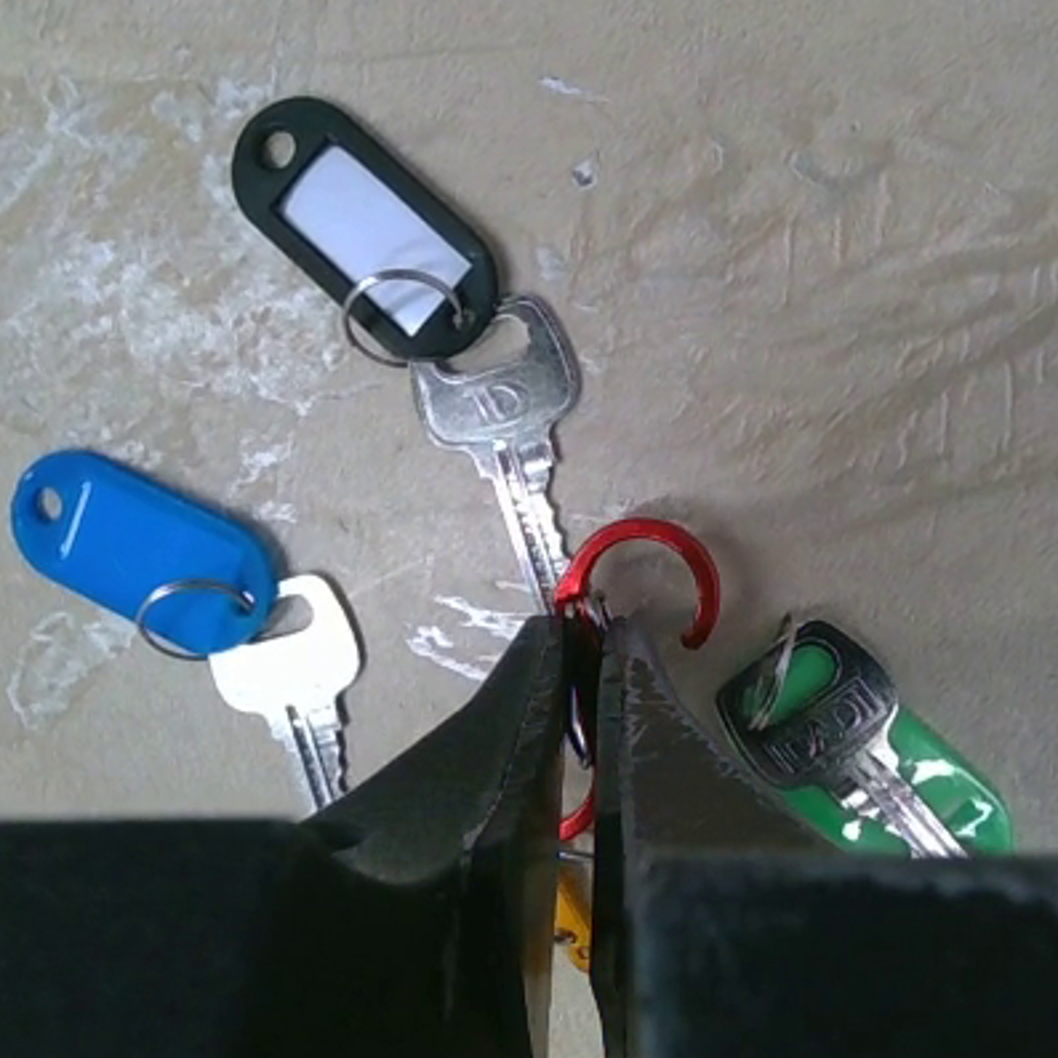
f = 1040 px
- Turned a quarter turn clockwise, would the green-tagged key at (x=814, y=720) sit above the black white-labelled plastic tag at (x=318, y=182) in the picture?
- No.
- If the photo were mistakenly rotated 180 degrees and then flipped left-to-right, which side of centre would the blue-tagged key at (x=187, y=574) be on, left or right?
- Left.
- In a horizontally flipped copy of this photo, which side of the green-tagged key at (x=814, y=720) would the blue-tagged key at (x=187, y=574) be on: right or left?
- Right.
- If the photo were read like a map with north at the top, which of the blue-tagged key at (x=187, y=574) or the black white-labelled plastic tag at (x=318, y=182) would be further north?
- The black white-labelled plastic tag.
